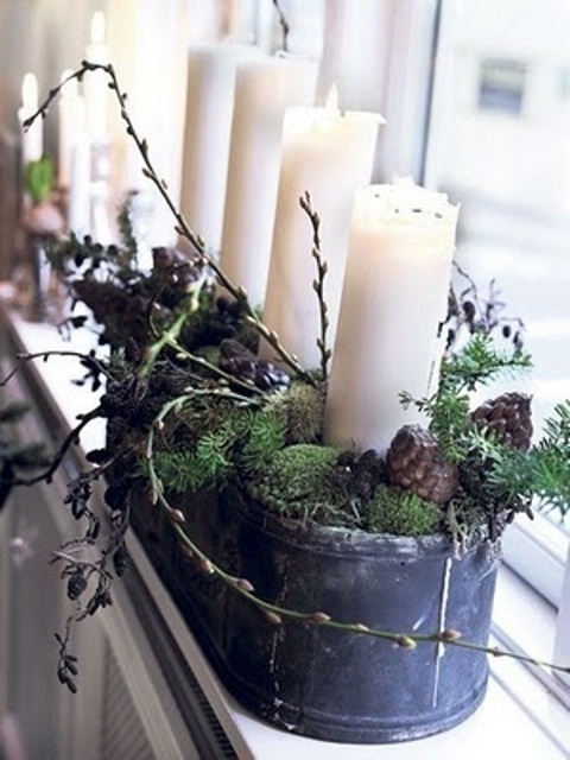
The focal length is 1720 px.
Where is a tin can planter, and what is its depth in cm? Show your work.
Pixel: (344, 593)
Edge pixels: (138, 529), (487, 675)
Apparent size = √((487 - 138)² + (675 - 529)²) = 378 px
Physical size ≈ 24.0 cm
Distance from the camera = focal length × physical size / apparent size = 1720 × 24.0 / 378 = 109.2 cm
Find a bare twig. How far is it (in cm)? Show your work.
Pixel: (175, 213)
Edge pixels: (73, 73), (310, 384)
Apparent size = √((310 - 73)² + (384 - 73)²) = 391 px
Physical size ≈ 26.6 cm
Distance from the camera = focal length × physical size / apparent size = 1720 × 26.6 / 391 = 117.0 cm
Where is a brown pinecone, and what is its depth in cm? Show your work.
Pixel: (420, 464)
Edge pixels: (396, 434), (449, 499)
Apparent size = √((449 - 396)² + (499 - 434)²) = 84 px
Physical size ≈ 5.3 cm
Distance from the camera = focal length × physical size / apparent size = 1720 × 5.3 / 84 = 108.5 cm
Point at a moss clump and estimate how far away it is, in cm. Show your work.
Pixel: (302, 485)
Edge pixels: (266, 467), (353, 517)
Apparent size = √((353 - 266)² + (517 - 467)²) = 100 px
Physical size ≈ 6.4 cm
Distance from the camera = focal length × physical size / apparent size = 1720 × 6.4 / 100 = 110.1 cm
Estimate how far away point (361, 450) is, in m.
1.127
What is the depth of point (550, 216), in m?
1.367
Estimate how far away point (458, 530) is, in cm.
107.1
